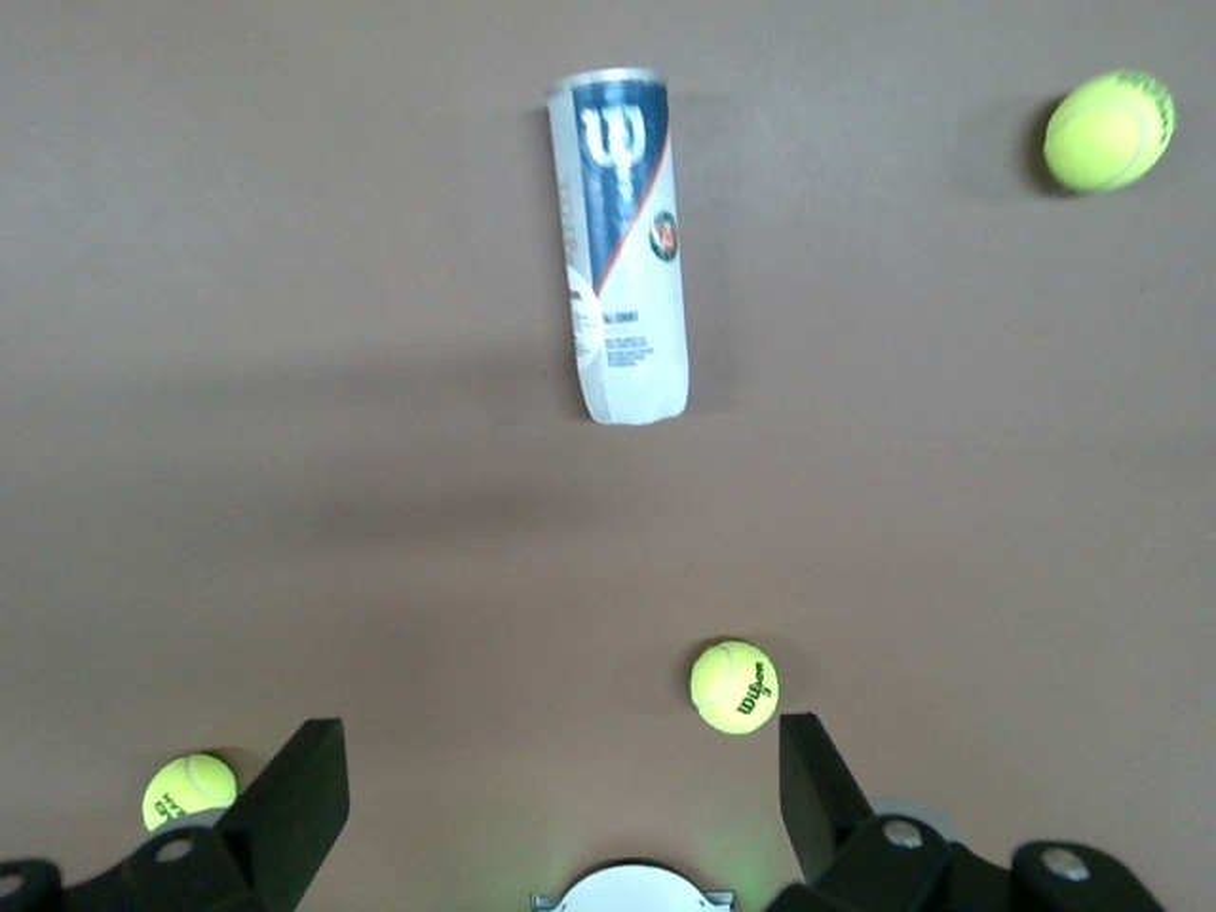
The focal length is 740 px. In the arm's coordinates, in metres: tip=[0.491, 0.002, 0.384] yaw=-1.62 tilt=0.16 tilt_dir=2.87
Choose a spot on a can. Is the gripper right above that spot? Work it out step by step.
Can: at (610, 124)
Spot straight below the gripper: (608, 412)
Gap right in the image ≈ 0.002 m
Gap up in the image ≈ 0.173 m
Image right, in the arm's axes = (cos(yaw), sin(yaw)) = (cos(-1.62), sin(-1.62)) = (-0.049, -0.999)
Image up, in the arm's axes = (-sin(yaw), cos(yaw)) = (0.999, -0.049)
Move = gap right × image right + gap up × image up = 0.002 × (-0.049, -0.999) + 0.173 × (0.999, -0.049) = (0.173, -0.010) m
New position = tip + move = (0.491, 0.002) + (0.173, -0.010) = (0.664, -0.008) m
Length of the move = √(0.173² + (-0.010)²) = 0.173 m
Lined up (within 0.02 m)? 0.173 ≥ 0.02, so no
